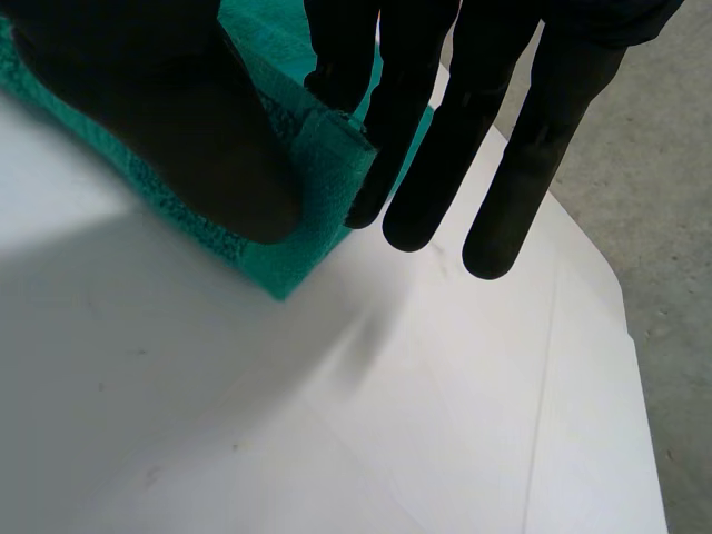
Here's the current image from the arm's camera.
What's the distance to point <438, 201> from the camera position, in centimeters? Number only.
12.9
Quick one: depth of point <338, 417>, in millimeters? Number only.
160
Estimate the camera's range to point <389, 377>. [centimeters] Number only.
19.0
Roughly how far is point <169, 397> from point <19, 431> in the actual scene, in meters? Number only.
0.035
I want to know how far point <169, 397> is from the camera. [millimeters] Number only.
125
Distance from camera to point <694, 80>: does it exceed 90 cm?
Nope
